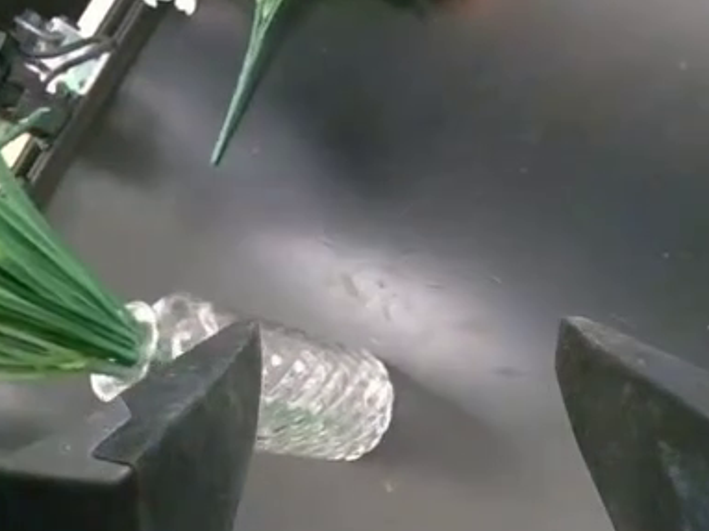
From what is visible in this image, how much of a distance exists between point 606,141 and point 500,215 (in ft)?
0.19

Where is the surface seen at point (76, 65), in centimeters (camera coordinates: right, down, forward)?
(-27.2, -19.6, 58.2)

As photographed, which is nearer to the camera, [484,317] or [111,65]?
[484,317]

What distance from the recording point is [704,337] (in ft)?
0.73

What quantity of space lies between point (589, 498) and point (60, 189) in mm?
544

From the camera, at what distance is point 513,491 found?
0.25 metres

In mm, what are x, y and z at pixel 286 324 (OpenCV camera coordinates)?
(-39, 34, 350)

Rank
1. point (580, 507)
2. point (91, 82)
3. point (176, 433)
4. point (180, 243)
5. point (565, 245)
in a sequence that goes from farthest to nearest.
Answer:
point (91, 82)
point (180, 243)
point (565, 245)
point (580, 507)
point (176, 433)

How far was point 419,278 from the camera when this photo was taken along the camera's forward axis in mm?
306

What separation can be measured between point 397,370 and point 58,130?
1.501 ft

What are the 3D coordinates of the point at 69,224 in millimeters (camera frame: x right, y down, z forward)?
(-259, -37, 548)

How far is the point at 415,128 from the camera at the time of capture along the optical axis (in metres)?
0.34

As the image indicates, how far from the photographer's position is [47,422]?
46.4 centimetres

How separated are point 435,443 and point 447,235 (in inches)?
3.96

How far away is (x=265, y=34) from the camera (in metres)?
0.46

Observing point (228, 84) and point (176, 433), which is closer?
point (176, 433)

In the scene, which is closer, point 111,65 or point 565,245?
point 565,245

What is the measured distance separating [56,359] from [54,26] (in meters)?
0.59

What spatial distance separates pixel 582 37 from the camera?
0.964 ft

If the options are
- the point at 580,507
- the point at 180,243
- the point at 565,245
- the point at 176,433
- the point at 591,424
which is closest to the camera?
the point at 176,433

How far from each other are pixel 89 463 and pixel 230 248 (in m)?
0.35

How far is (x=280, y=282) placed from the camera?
36.4cm

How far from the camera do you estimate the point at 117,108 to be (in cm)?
57.0
